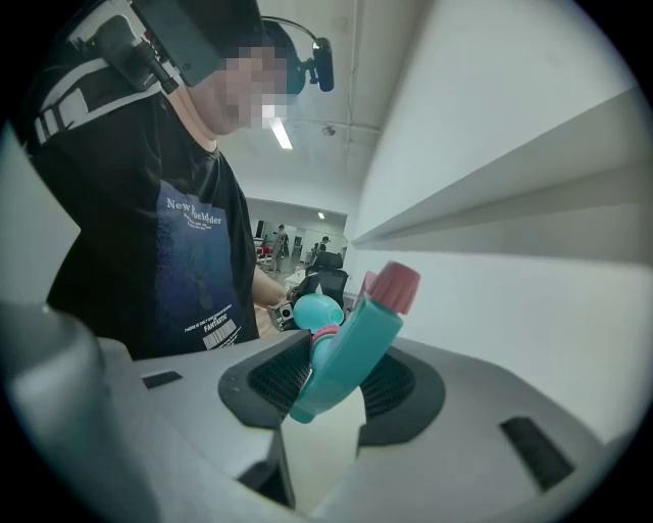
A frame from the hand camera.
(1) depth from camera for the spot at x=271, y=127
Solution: 180.0 cm
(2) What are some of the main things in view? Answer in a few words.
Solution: gripper, teal and pink object, person, headset, wall
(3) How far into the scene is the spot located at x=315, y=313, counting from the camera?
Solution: 24.5 cm
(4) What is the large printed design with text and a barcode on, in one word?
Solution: shirt
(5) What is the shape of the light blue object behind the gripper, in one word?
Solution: round
